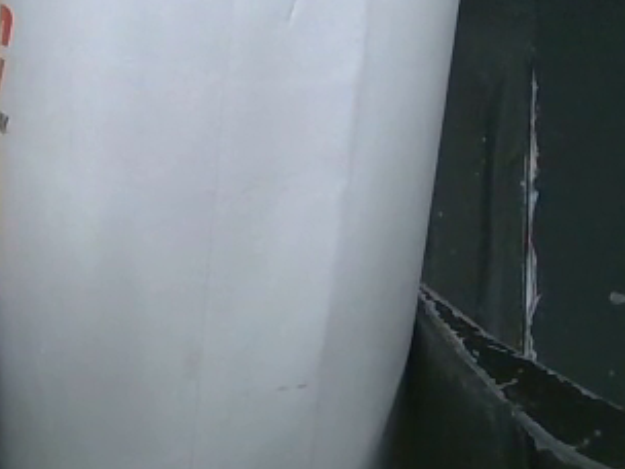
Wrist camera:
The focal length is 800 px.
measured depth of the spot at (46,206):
89 mm
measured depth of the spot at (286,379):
94 mm
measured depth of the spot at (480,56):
396 mm
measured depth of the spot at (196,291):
88 mm
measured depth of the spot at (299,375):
94 mm
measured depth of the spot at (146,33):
80 mm
